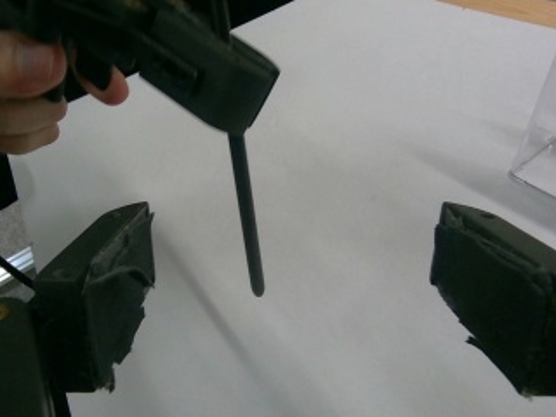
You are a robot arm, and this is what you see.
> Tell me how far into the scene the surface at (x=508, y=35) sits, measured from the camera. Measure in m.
0.378 m
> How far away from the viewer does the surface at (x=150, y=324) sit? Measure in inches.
8.9 in
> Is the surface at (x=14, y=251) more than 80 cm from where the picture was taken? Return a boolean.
true
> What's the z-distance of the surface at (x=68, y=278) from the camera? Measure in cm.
6.2 cm
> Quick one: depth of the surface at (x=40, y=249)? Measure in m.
0.282 m
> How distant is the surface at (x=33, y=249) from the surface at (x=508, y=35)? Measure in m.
0.470 m
